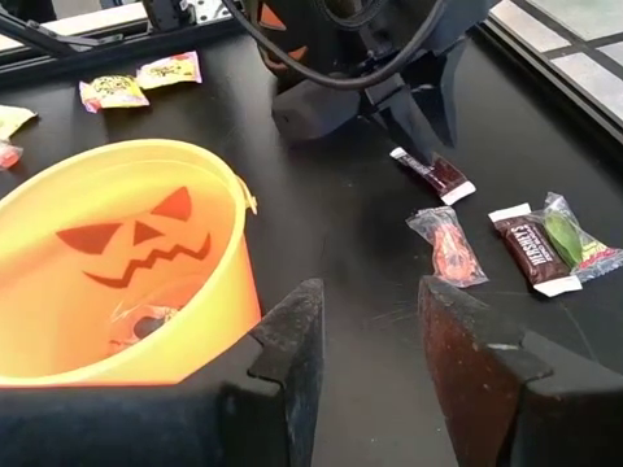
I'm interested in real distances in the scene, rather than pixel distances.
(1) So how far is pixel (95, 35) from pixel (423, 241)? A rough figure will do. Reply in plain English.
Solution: The distance of pixel (95, 35) from pixel (423, 241) is about 0.54 m.
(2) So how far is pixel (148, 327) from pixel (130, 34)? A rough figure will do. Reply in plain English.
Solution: The distance of pixel (148, 327) from pixel (130, 34) is about 0.46 m.
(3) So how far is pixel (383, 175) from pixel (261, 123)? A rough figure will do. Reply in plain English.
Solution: The distance of pixel (383, 175) from pixel (261, 123) is about 0.15 m.
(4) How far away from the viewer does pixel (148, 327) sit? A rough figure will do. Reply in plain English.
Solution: In this image, the depth of pixel (148, 327) is roughly 0.30 m.
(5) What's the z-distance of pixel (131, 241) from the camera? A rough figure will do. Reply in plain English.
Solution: Pixel (131, 241) appears at a camera distance of 0.30 m.
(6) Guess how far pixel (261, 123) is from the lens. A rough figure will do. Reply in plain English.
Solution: Pixel (261, 123) is at a depth of 0.44 m.
